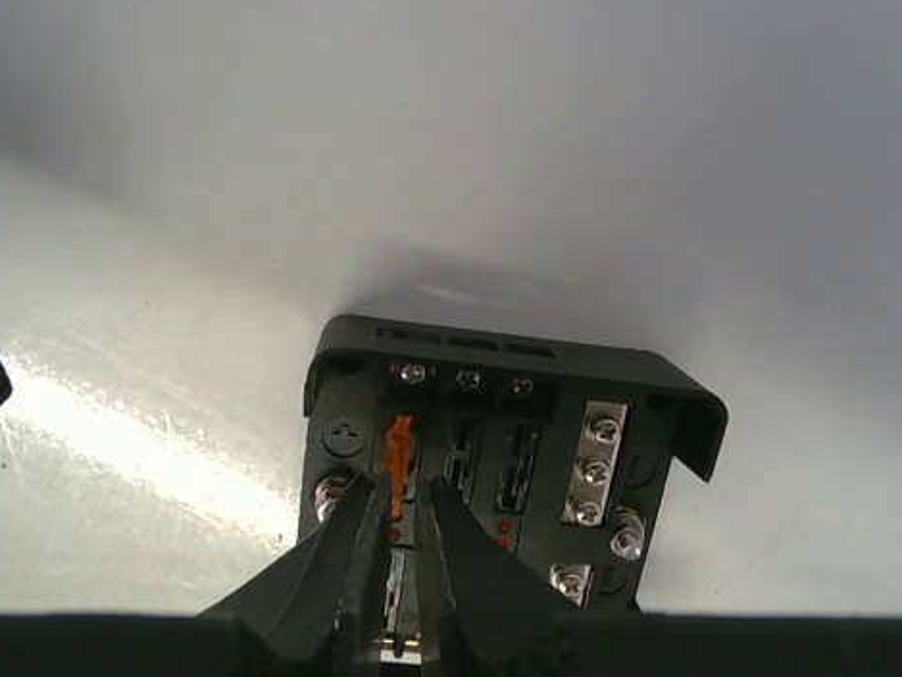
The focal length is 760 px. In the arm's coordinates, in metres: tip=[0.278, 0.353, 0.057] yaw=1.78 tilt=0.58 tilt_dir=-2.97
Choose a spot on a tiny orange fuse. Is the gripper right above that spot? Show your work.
Tiny orange fuse: pixel (399, 451)
Going straight down, the gripper lands at: (387, 461)
Gap right in the picture ≈ 0.003 m
Gap up in the picture ≈ 0.003 m
Picture right, in the arm's axes = (cos(yaw), sin(yaw)) = (cos(1.78), sin(1.78)) = (-0.208, 0.978)
Picture up, in the arm's axes = (-sin(yaw), cos(yaw)) = (-0.978, -0.208)
Move = gap right × picture right + gap up × picture up = 0.003 × (-0.208, 0.978) + 0.003 × (-0.978, -0.208) = (-0.004, 0.002) m
Target = tip + move = (0.278, 0.353) + (-0.004, 0.002) = (0.274, 0.355) m
Length of the move = √((-0.004)² + 0.002²) = 0.004 m
Lined up (within 0.02 m)? 0.004 < 0.02, so yes
